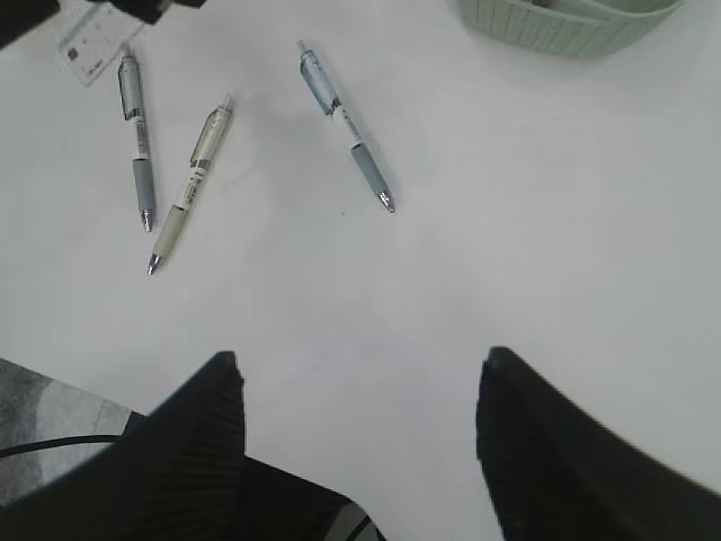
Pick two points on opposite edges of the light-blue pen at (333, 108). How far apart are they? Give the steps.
True size ≈ 15.0 cm
Endpoints: (298, 47), (392, 212)
Size in pixels = √((392 − 298)² + (212 − 47)²) = 190 px
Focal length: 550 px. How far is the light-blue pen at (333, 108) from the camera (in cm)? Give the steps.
Depth = focal length × true size ÷ size in pixels = 550 × 15.0 ÷ 190 = 43.4 cm
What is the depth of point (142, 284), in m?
0.427
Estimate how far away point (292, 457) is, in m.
0.403
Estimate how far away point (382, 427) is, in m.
0.397
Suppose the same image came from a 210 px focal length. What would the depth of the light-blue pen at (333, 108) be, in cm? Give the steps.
Depth = focal length × true size ÷ size in pixels = 210 × 15.0 ÷ 190 = 16.6 cm
